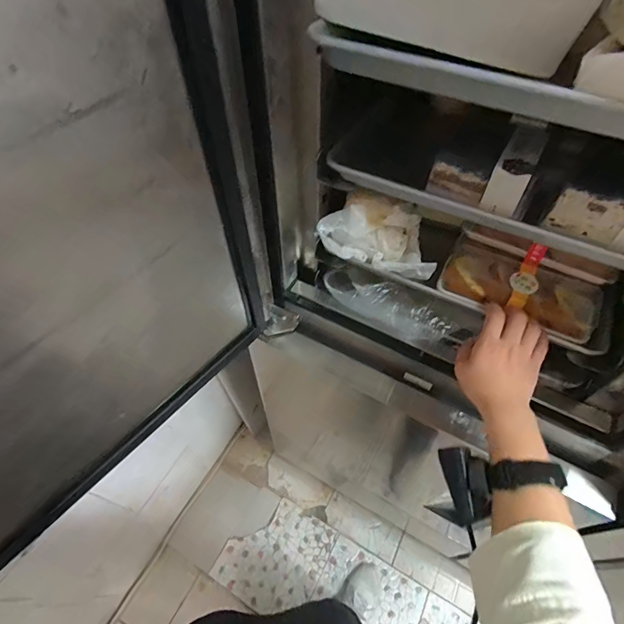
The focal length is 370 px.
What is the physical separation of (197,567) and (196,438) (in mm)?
403

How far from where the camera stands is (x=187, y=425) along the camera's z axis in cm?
103.5

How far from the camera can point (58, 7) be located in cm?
20.5

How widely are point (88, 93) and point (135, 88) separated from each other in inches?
1.36

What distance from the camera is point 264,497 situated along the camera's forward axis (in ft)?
4.081

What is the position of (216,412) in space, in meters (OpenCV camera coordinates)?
(-0.297, 0.312, 1.149)

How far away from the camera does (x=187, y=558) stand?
1.135 metres

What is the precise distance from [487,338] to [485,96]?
0.254 meters

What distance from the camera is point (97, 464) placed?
1.476 ft

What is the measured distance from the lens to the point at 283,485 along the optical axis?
1.275 m

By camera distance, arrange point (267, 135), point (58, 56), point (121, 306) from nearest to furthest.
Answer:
1. point (58, 56)
2. point (121, 306)
3. point (267, 135)

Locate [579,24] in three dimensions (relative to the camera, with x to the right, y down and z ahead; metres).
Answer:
(0.211, -0.227, 0.296)

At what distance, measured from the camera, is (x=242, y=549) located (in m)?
1.146

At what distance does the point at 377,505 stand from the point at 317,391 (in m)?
0.440

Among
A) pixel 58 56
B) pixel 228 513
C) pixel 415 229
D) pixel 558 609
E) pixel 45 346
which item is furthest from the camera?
pixel 228 513

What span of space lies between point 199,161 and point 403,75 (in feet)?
0.669

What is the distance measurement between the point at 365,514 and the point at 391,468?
171 millimetres

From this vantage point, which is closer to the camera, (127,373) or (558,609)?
(558,609)

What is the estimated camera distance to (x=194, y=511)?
121.3 cm

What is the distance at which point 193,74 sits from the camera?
0.291m

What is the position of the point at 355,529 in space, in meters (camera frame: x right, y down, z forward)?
(0.139, 0.699, 1.191)

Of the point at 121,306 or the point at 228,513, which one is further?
the point at 228,513

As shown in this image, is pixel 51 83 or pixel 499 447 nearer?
pixel 51 83
